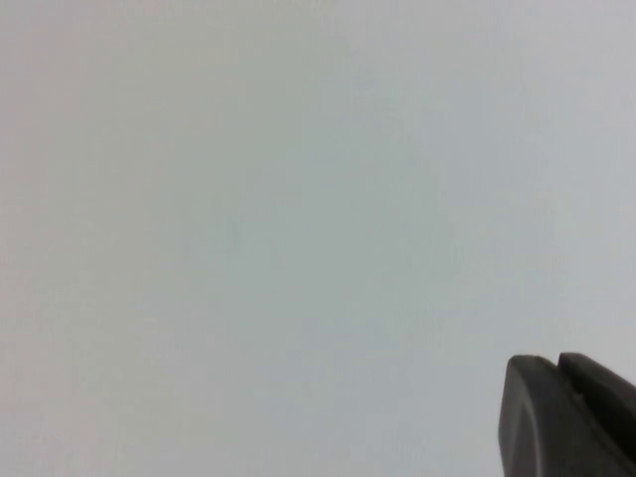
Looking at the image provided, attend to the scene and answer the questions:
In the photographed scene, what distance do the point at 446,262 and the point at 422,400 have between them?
122 millimetres

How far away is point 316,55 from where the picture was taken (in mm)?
522

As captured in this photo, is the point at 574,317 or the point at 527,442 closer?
the point at 527,442

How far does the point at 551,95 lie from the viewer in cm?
52.0

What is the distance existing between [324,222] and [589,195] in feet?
0.750

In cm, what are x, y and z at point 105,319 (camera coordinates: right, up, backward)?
(-18.7, -6.6, -53.3)

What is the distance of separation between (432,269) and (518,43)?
8.10 inches

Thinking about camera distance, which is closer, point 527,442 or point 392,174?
point 527,442

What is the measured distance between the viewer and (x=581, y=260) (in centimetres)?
52.4

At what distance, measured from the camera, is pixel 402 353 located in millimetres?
528

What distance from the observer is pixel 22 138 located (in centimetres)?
52.9

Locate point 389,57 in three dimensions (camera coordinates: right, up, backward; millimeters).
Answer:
(60, 161, -520)

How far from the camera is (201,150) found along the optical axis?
0.527 metres

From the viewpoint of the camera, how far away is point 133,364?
20.99 inches

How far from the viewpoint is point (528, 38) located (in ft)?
1.697

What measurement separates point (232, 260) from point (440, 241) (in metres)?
0.183

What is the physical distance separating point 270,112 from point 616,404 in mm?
462

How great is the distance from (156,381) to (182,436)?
5.3cm

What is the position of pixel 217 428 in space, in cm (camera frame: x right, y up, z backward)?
(-8.9, -16.1, -53.1)

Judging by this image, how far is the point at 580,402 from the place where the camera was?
0.307ft

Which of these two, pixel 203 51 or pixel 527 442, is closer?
pixel 527 442
